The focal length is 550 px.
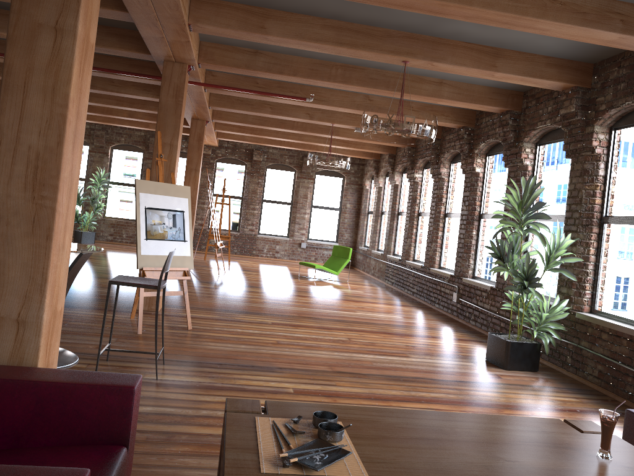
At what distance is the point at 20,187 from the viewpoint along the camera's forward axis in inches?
94.2

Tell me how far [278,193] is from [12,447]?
1430 cm

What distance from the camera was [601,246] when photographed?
19.2 ft

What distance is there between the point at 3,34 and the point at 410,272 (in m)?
8.16

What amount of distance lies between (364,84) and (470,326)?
395 centimetres

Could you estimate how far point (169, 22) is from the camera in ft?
17.4

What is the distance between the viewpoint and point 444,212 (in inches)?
403

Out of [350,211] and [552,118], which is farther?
[350,211]

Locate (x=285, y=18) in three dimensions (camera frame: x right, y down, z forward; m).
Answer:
(-0.31, -1.95, 5.50)

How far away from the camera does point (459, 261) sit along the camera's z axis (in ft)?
29.6

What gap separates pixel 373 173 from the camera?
588 inches

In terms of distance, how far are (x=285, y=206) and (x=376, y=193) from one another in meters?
3.00

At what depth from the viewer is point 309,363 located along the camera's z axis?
204 inches

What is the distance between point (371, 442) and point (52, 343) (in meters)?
1.55

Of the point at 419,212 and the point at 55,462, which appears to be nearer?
the point at 55,462

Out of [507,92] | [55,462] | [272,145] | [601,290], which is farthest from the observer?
[272,145]

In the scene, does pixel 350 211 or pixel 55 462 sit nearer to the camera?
pixel 55 462

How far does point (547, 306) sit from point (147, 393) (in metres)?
4.16

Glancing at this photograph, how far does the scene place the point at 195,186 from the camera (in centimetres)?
1112

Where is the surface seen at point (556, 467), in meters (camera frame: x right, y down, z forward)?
(0.89, 0.94, 2.04)

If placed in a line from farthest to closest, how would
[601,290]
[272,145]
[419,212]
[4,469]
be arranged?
1. [272,145]
2. [419,212]
3. [601,290]
4. [4,469]

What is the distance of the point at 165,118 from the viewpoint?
22.1 ft

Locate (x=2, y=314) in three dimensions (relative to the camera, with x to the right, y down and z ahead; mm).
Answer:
(-1369, 443, 2385)
